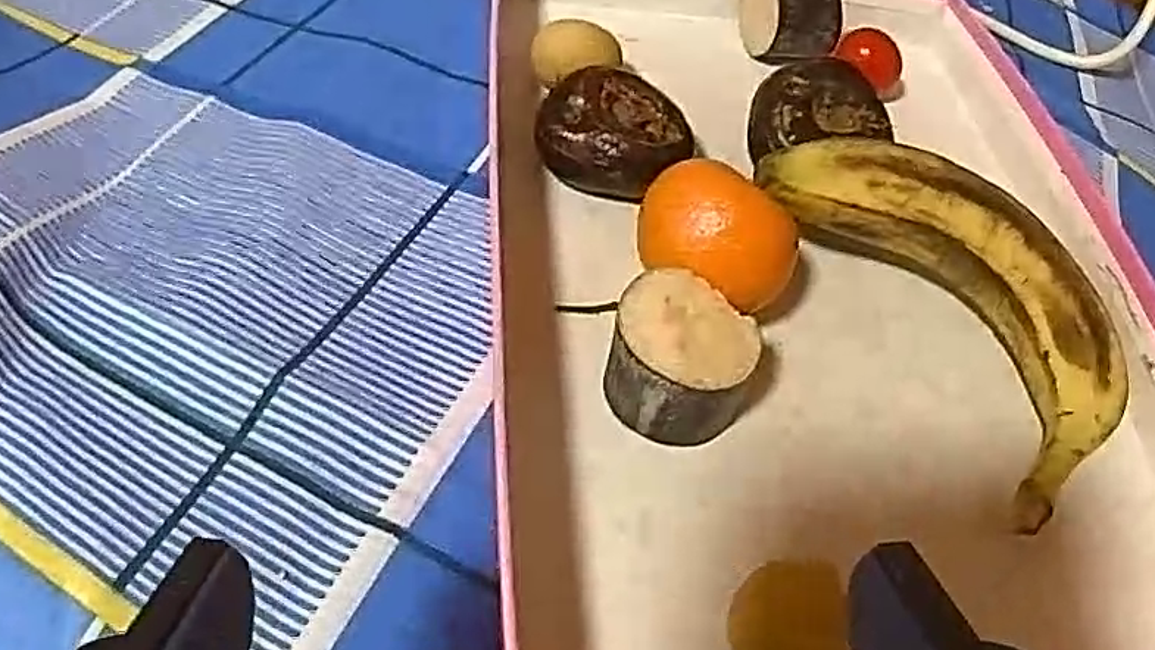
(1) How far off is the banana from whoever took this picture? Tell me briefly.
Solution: Estimated at 8.7 inches.
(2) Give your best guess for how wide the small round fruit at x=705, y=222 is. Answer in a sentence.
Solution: I'd estimate 1.0 inches.
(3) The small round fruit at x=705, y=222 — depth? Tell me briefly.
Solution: Roughly 8.2 inches from the viewpoint.
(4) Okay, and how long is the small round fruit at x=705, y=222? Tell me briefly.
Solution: About 1.6 inches, I think.
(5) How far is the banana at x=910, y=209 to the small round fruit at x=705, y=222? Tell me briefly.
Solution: About 2.3 inches.
